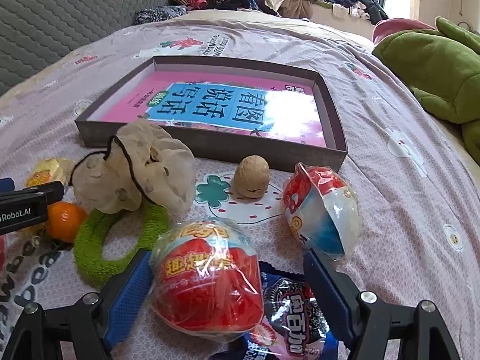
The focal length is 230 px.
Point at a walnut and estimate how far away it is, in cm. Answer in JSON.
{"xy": [252, 176], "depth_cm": 17.2}
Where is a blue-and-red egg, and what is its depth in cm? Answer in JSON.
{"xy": [322, 209], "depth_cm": 12.6}
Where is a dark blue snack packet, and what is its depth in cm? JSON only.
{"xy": [292, 332], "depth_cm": 9.6}
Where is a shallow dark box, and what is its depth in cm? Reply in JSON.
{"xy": [218, 144], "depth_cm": 20.7}
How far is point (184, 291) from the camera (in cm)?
8.2
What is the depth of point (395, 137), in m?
0.266
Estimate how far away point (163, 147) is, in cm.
15.8
